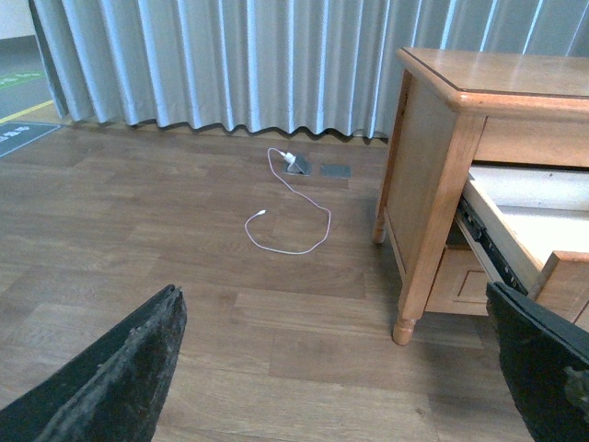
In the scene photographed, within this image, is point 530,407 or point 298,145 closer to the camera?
point 530,407

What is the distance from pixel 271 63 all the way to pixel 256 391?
1474mm

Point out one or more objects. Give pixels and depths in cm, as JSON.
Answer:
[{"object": "nightstand", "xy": [442, 157], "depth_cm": 52.7}]

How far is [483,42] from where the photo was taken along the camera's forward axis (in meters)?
1.537

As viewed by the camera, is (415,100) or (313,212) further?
(313,212)

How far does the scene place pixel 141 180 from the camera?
1.433 meters

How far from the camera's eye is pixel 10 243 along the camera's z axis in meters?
1.038

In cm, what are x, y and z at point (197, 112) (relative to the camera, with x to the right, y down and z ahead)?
(-48.2, -56.2, 182.6)

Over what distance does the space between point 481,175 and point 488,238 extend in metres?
0.164

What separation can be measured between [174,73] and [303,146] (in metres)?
0.699

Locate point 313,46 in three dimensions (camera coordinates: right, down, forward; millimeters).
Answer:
(86, -805, 1642)

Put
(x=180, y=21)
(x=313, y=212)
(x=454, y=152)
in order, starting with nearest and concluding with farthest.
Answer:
(x=454, y=152)
(x=313, y=212)
(x=180, y=21)

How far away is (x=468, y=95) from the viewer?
1.502ft

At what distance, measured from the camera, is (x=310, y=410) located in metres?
0.644

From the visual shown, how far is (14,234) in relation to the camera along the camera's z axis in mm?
1077

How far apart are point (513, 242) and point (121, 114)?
1959mm

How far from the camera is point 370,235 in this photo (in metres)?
1.127

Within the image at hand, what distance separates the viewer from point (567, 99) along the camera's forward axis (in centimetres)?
45.5
